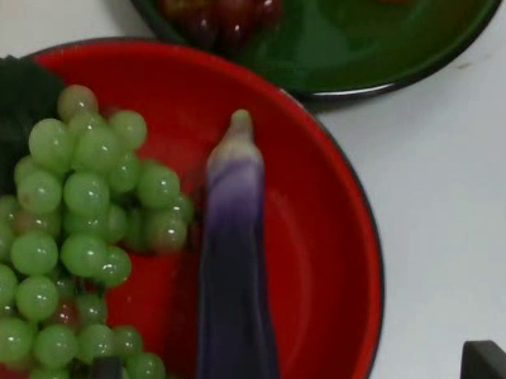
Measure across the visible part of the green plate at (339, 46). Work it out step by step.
Real size ≈ 11.5 cm
Opposite edges: (251, 39), (475, 39)
Size in pixels = 475 − 251 = 224 px
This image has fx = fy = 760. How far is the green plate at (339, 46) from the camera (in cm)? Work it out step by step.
Distance from the camera = focal length × real size / size in pixels = 760 × 11.5 / 224 = 39.0 cm
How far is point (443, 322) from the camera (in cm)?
39.1
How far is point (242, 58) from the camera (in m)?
0.419
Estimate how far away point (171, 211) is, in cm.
36.5
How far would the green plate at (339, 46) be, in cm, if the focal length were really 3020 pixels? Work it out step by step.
Distance from the camera = focal length × real size / size in pixels = 3020 × 11.5 / 224 = 155.0 cm
